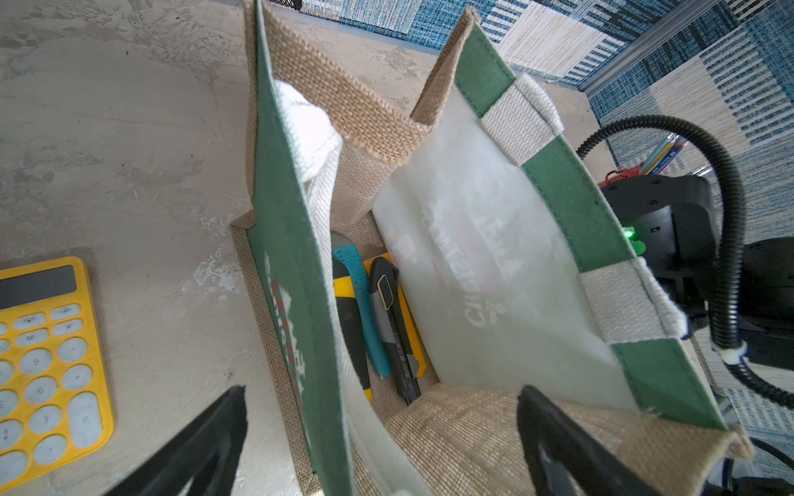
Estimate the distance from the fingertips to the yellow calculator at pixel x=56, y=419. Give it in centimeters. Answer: The gap between the jaw tips and the yellow calculator at pixel x=56, y=419 is about 26.4 cm.
